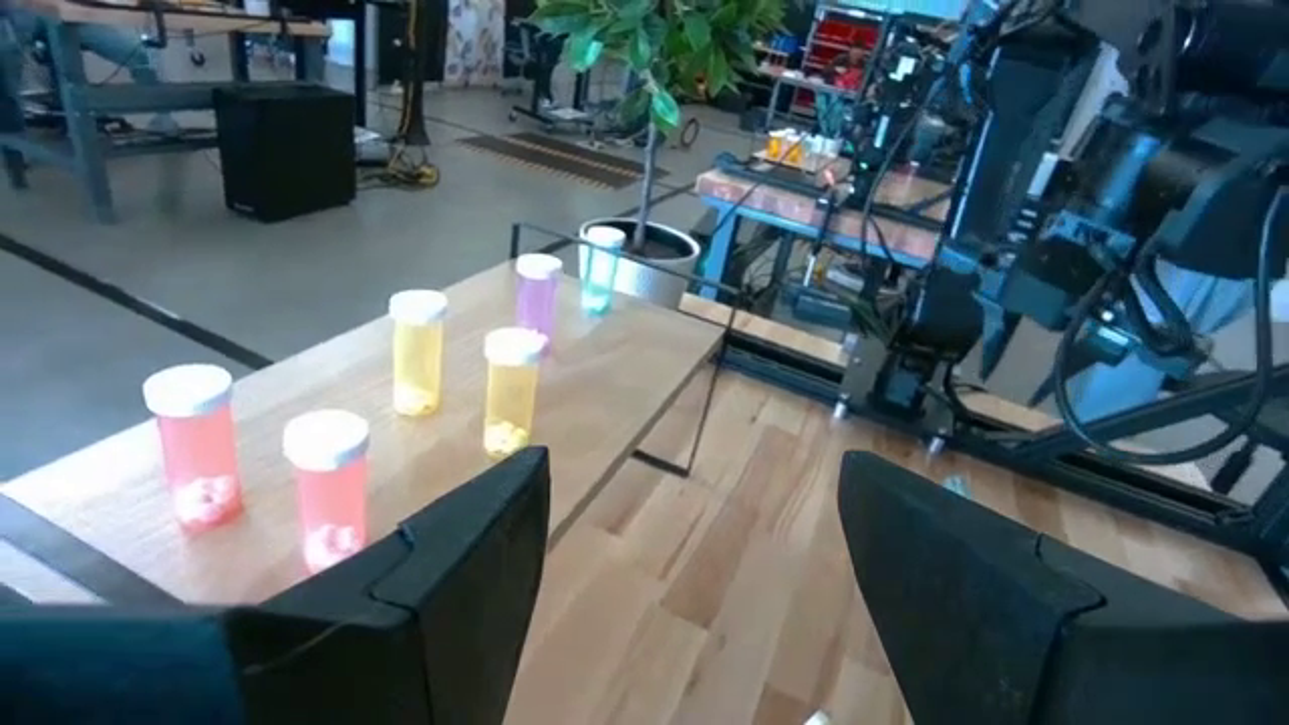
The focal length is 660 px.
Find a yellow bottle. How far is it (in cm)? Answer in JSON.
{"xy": [417, 305], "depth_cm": 32.3}
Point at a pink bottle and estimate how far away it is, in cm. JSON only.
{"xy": [190, 389], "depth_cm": 23.2}
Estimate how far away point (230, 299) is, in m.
2.412
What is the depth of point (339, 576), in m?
0.064
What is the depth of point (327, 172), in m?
3.262
